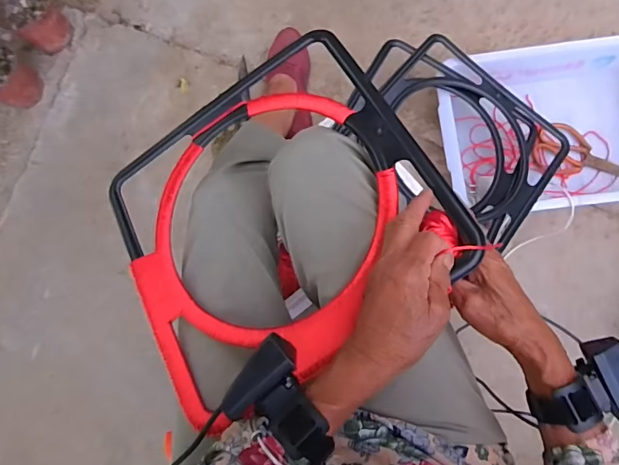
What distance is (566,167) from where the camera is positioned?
33.56 inches

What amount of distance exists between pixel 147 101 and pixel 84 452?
2.344 feet

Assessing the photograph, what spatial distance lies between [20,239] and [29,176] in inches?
5.19

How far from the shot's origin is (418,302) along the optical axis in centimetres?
34.2

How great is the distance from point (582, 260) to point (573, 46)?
0.414 metres

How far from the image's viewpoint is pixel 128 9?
40.35 inches

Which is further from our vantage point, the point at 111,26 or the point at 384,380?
the point at 111,26

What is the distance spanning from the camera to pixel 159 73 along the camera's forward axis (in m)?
0.987

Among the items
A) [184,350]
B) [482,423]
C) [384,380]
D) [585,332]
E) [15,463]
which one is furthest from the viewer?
[15,463]

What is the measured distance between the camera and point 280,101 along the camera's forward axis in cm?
49.7

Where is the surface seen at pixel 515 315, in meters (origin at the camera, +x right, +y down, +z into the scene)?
(0.175, 0.070, 0.374)

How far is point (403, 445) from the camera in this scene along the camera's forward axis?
382mm

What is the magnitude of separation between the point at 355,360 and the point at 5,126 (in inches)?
40.20

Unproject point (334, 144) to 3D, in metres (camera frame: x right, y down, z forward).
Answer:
(0.026, -0.088, 0.455)

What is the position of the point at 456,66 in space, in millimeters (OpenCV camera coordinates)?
(273, -306, 824)

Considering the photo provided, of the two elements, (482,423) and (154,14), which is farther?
(154,14)

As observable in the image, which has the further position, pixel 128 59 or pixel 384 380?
pixel 128 59

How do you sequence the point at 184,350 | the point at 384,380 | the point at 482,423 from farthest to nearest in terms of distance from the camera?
the point at 184,350 > the point at 482,423 > the point at 384,380

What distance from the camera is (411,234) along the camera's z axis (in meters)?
0.377

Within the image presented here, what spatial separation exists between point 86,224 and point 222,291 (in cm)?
63.7

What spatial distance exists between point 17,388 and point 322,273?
31.62 inches

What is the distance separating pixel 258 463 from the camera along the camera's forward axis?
0.332 m

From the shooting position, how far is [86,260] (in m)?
0.987
